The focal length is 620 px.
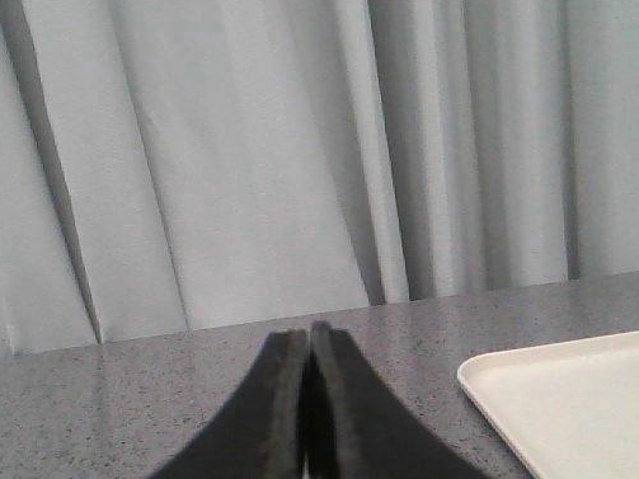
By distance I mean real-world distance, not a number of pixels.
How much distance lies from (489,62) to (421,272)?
0.770ft

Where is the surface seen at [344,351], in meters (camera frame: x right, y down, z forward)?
(0.004, 0.019, 0.107)

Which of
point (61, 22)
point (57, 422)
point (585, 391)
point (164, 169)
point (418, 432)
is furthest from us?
point (164, 169)

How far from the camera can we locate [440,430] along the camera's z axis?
0.381 meters

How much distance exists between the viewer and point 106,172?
0.594 meters

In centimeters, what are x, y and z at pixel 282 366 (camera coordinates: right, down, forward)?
(-0.6, 2.1, 10.2)

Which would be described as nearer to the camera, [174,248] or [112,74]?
[112,74]

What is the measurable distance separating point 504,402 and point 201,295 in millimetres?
347

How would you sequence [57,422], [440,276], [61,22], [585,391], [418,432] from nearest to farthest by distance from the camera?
[418,432]
[585,391]
[57,422]
[61,22]
[440,276]

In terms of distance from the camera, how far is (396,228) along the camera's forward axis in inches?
25.96

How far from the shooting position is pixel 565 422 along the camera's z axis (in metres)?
0.370

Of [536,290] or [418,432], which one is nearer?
[418,432]

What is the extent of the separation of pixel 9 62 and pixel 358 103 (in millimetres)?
338

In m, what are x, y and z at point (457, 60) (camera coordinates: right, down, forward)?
(0.146, -0.189, 0.659)

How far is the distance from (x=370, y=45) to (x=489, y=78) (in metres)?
0.140

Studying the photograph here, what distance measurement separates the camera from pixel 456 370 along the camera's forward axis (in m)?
0.470

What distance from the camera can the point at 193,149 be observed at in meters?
0.625

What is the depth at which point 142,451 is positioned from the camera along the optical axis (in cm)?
40.2

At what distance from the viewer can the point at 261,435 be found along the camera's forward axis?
79mm

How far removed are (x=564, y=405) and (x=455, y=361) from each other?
0.349 feet

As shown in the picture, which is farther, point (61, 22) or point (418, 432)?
point (61, 22)

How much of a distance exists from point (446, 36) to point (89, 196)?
0.391 meters

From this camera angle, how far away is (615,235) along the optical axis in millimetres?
689
